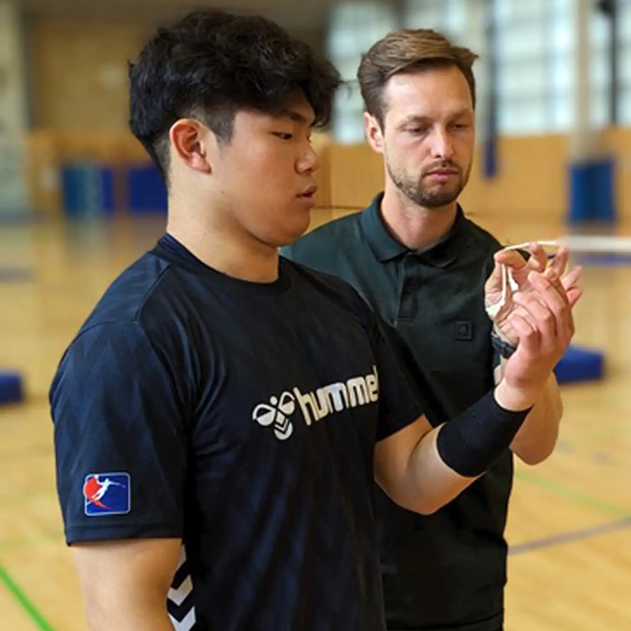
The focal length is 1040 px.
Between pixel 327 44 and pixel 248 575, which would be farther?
pixel 327 44

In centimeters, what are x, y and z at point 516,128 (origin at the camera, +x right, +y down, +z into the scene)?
(489, -454, 2513)

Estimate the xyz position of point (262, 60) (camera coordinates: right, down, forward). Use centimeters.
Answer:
(-7, -32, 132)

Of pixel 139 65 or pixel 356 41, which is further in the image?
pixel 356 41

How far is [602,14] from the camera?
22.7 metres

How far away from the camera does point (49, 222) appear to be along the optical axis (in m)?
26.9

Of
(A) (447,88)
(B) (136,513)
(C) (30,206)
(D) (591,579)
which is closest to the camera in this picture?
(B) (136,513)

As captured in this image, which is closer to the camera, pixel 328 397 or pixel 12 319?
pixel 328 397

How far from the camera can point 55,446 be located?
4.29 ft

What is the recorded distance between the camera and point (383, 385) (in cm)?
164

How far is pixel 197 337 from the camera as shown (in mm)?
1307

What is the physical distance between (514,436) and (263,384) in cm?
49

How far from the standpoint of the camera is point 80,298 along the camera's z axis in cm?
1170

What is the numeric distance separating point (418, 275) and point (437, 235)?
0.10 m

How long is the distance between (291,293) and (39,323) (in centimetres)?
917

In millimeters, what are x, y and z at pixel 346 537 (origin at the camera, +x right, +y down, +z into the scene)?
(43, 308, 1429)

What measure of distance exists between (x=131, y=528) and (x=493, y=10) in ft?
83.4

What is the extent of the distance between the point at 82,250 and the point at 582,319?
1011cm

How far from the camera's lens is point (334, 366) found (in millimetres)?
1454

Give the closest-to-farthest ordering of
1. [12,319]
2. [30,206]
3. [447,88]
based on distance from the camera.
[447,88] < [12,319] < [30,206]

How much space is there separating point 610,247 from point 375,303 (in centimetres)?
1038

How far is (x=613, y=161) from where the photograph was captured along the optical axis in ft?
71.0

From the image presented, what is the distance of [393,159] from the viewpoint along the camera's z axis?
80.7 inches
